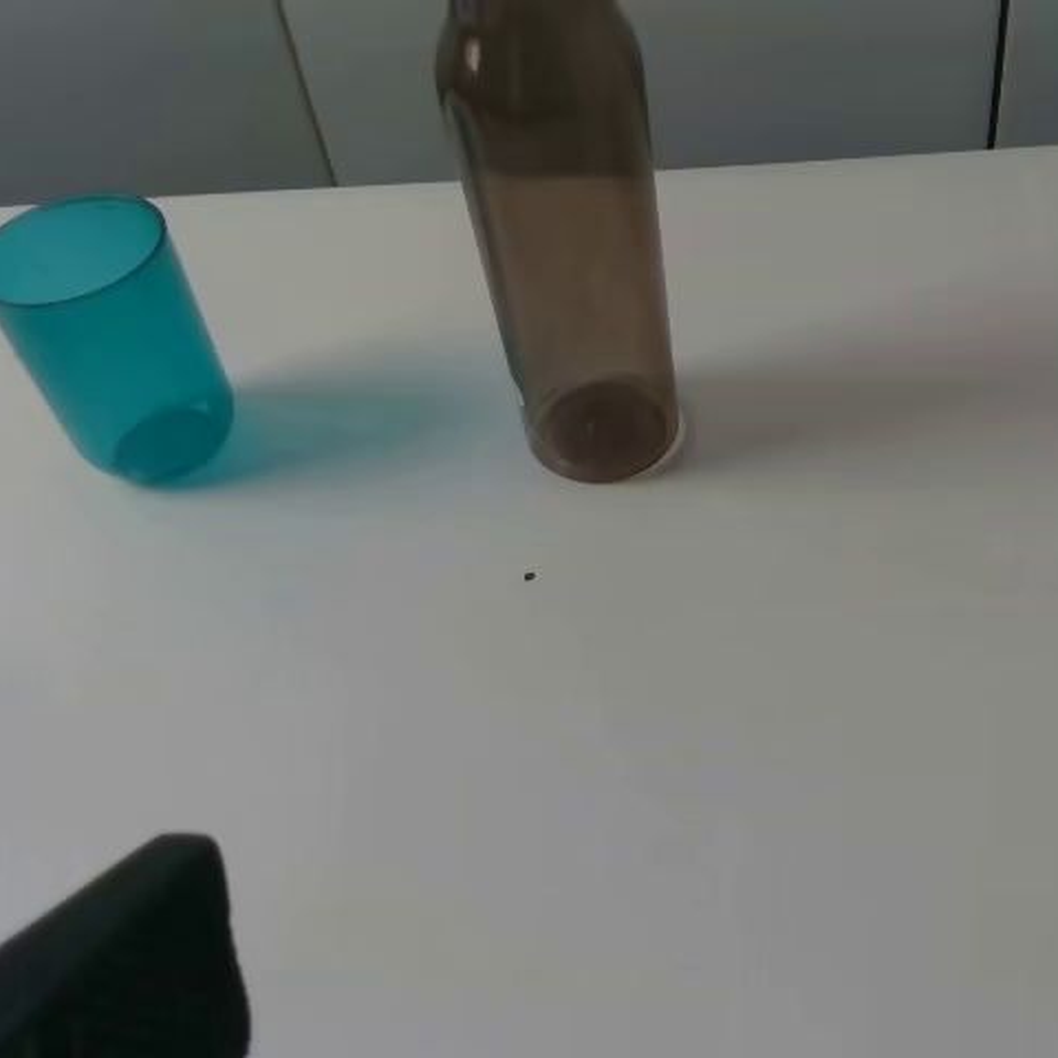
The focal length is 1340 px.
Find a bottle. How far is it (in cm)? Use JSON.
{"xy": [541, 89], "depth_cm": 40.7}
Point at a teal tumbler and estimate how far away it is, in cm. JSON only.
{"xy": [100, 320], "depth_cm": 48.6}
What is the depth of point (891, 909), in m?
0.394
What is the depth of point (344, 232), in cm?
65.4
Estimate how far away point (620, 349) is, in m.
0.488
